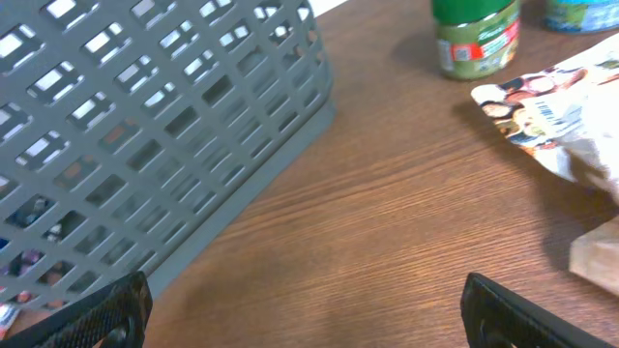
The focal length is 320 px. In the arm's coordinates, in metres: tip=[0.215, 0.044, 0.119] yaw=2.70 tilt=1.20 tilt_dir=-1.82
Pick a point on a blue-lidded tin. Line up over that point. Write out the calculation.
Blue-lidded tin: at (574, 15)
Where the gripper would land: below the picture
Offset right in the picture ≈ 0.198 m
Offset up in the picture ≈ 0.244 m
Picture right, in the arm's axes = (cos(yaw), sin(yaw)) = (cos(2.70), sin(2.70)) = (-0.904, 0.427)
Picture up, in the arm's axes = (-sin(yaw), cos(yaw)) = (-0.427, -0.904)
Move = offset right · picture right + offset up · picture up = 0.198 · (-0.904, 0.427) + 0.244 · (-0.427, -0.904) = (-0.283, -0.136) m
Target = tip + move = (0.215, 0.044) + (-0.283, -0.136) = (-0.068, -0.092) m
Distance to move = √((-0.283)² + (-0.136)²) = 0.314 m
Lined up before moving (within 0.02 m)? 0.314 ≥ 0.02, so no
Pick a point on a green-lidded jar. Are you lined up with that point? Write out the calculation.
Green-lidded jar: at (478, 23)
Where the gripper would land: below the picture
Offset right in the picture ≈ 0.117 m
Offset up in the picture ≈ 0.223 m
Picture right, in the arm's axes = (cos(yaw), sin(yaw)) = (cos(2.70), sin(2.70)) = (-0.904, 0.427)
Picture up, in the arm's axes = (-sin(yaw), cos(yaw)) = (-0.427, -0.904)
Move = offset right · picture right + offset up · picture up = 0.117 · (-0.904, 0.427) + 0.223 · (-0.427, -0.904) = (-0.201, -0.152) m
Target = tip + move = (0.215, 0.044) + (-0.201, -0.152) = (0.014, -0.108) m
Distance to move = √((-0.201)² + (-0.152)²) = 0.252 m
Lined up (within 0.02 m)? 0.252 ≥ 0.02, so no
